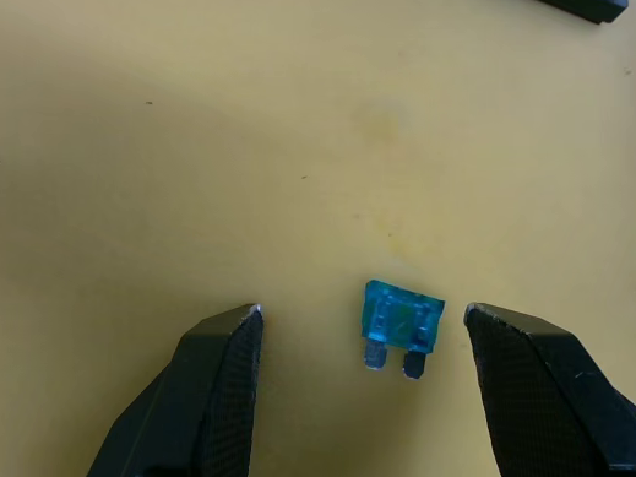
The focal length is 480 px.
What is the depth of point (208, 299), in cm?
10.0
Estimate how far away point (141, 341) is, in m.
0.095
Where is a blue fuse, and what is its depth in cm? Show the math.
Location: (397, 325)
Endpoints: (361, 321), (435, 339)
Size in pixels = √((435 − 361)² + (339 − 321)²) = 76 px
True size ≈ 1.7 cm
Depth = focal length × true size ÷ size in pixels = 480 × 1.7 ÷ 76 = 10.7 cm
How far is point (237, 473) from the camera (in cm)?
7.3
